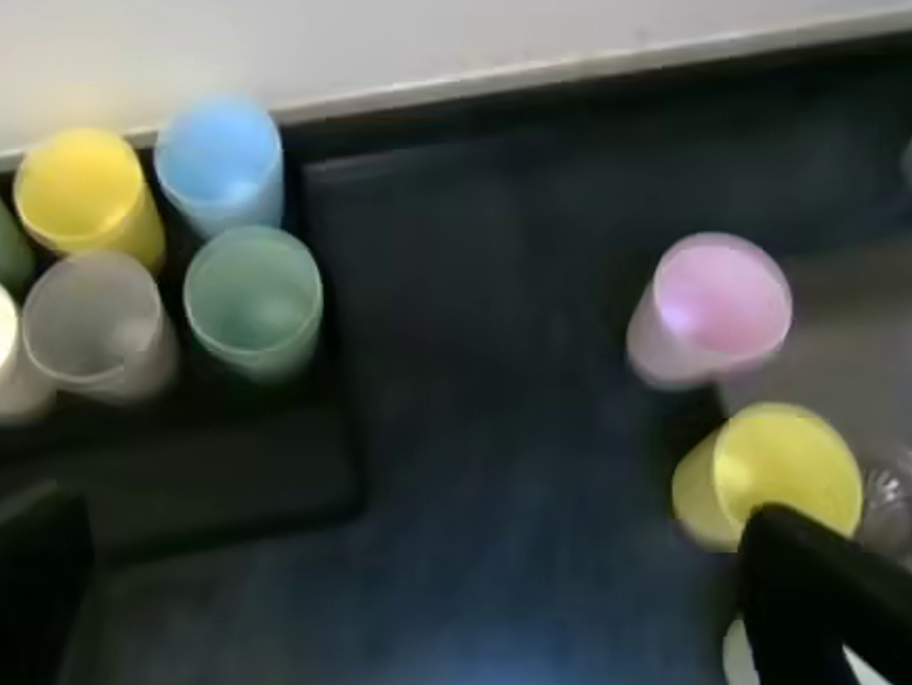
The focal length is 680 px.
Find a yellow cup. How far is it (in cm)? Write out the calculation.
Pixel: (774, 459)
Endpoints: (673, 486), (856, 462)
Apparent size = √((856 − 673)² + (486 − 462)²) = 185 px
Real size ≈ 9.9 cm
Distance = focal length × real size ÷ apparent size = 680 × 9.9 ÷ 185 = 36.4 cm
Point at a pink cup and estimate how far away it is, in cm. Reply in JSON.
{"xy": [709, 328], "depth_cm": 41.9}
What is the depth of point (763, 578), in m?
0.091
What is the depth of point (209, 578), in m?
0.405
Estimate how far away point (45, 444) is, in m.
0.431
